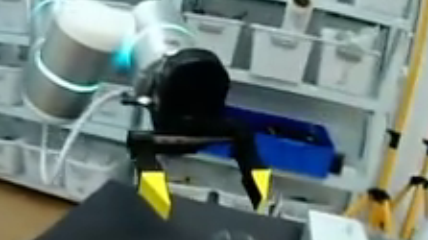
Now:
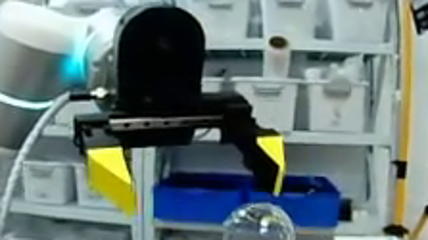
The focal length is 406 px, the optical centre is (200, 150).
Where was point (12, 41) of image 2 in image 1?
[71, 39]
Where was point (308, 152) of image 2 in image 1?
[311, 103]
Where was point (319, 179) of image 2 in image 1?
[318, 128]
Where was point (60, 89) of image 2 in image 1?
[108, 77]
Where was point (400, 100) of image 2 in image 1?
[406, 76]
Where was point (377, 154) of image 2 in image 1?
[375, 119]
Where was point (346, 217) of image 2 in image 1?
[336, 171]
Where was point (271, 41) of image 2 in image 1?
out of view
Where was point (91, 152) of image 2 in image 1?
[143, 173]
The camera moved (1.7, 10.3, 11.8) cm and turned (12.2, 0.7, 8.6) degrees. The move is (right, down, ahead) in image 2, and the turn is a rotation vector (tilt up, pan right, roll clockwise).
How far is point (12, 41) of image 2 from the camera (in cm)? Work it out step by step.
Same point in image 1: (71, 39)
Lens distortion: too large to triangulate
Depth by eye ≈ 37.4 cm
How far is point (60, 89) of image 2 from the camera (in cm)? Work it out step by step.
Same point in image 1: (108, 77)
Lens distortion: too large to triangulate
Depth by eye ≈ 42.4 cm
